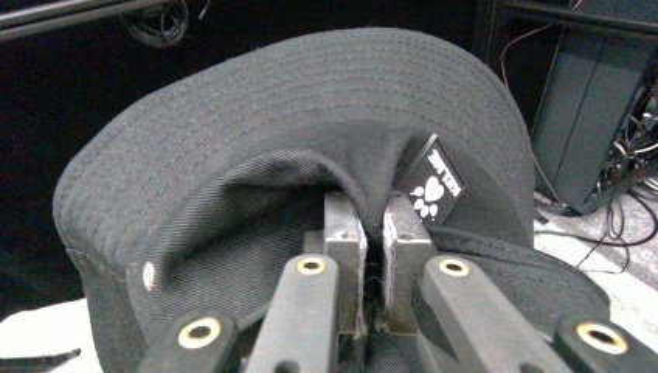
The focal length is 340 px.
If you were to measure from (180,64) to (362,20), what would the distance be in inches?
21.29

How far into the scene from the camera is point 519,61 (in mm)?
1173

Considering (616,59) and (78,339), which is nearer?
(616,59)

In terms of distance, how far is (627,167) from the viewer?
4.119 feet

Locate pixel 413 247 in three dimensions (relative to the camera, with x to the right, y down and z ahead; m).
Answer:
(0.020, 0.014, 0.080)

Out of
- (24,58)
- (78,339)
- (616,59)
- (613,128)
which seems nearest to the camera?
(24,58)

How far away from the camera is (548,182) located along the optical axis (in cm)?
131.5

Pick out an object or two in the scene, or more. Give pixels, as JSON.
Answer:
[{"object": "small label", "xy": [433, 182]}, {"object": "hat", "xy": [311, 131]}]

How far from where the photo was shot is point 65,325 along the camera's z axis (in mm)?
1200

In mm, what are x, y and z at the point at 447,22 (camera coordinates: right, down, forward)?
(407, -558, 1133)

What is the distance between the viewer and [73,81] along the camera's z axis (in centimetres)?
80.3

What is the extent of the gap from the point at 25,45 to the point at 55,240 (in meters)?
0.566

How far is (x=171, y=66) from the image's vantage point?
87.3cm

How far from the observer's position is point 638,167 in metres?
1.288

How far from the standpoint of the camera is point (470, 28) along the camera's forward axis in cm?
118.2

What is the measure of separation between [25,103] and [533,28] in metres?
1.431

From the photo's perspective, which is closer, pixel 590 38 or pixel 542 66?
pixel 590 38

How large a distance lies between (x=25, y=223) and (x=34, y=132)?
0.292m
